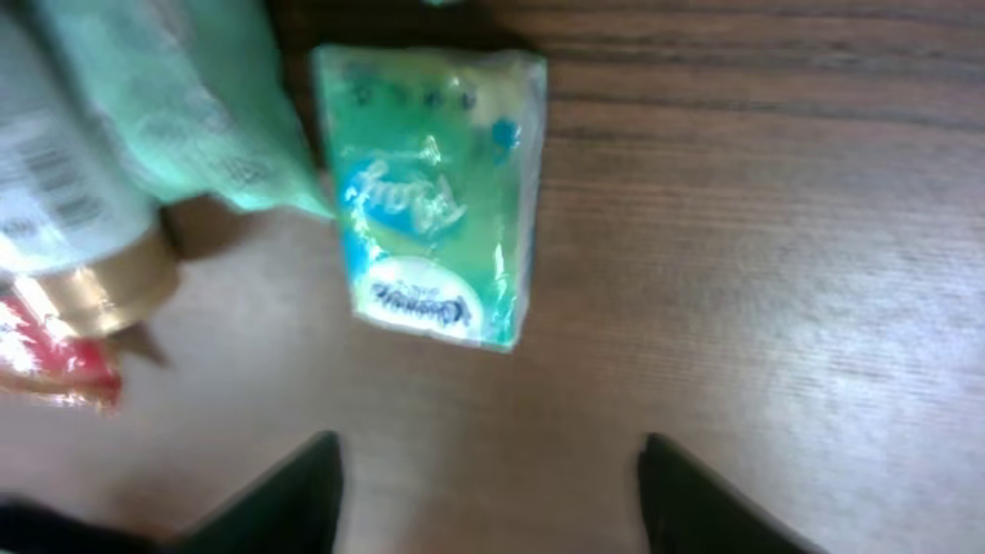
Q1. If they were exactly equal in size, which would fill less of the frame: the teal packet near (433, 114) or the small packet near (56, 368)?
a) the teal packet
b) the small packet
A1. b)

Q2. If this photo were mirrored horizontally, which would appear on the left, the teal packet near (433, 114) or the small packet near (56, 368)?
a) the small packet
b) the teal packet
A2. b)

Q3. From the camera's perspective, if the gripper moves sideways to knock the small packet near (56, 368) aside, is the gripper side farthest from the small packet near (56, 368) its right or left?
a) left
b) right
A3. b)

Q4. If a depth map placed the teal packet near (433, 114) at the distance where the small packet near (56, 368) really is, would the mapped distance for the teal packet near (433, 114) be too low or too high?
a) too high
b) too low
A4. a)

